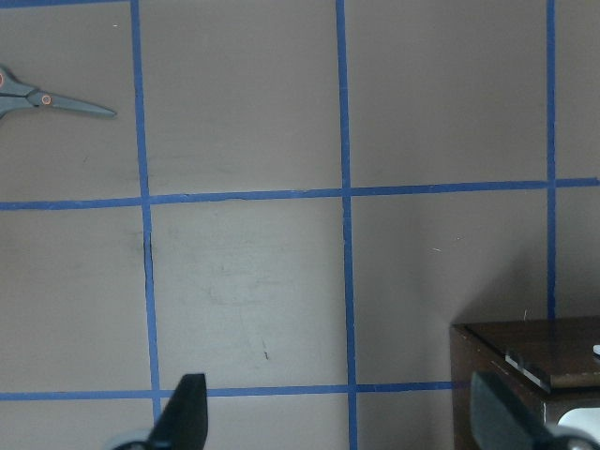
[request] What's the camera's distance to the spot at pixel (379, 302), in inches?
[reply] 21 inches
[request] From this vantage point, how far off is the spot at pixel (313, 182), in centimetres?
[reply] 52 centimetres
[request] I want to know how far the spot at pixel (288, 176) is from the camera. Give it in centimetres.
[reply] 52 centimetres
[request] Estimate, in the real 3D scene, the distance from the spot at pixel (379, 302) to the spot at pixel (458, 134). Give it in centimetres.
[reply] 22 centimetres
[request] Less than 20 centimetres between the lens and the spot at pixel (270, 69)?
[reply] no
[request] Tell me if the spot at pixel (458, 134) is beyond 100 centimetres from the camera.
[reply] no
